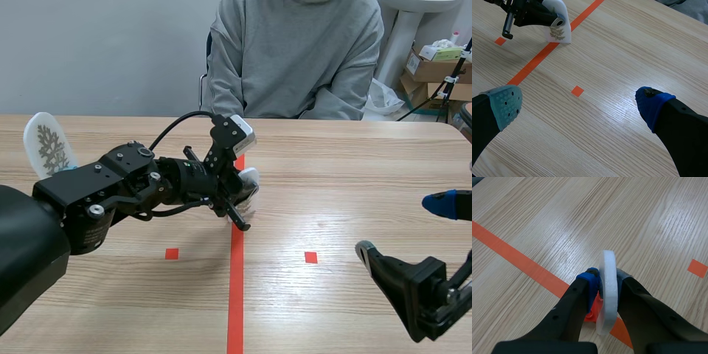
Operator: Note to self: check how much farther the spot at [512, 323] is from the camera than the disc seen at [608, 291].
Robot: 0.064 m
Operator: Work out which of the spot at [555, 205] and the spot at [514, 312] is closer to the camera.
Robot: the spot at [514, 312]
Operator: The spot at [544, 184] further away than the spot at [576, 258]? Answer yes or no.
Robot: yes
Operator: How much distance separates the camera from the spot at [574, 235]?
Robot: 0.213 m
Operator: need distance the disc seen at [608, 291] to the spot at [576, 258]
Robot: 0.100 m
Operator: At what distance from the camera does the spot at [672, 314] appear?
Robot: 0.082 m
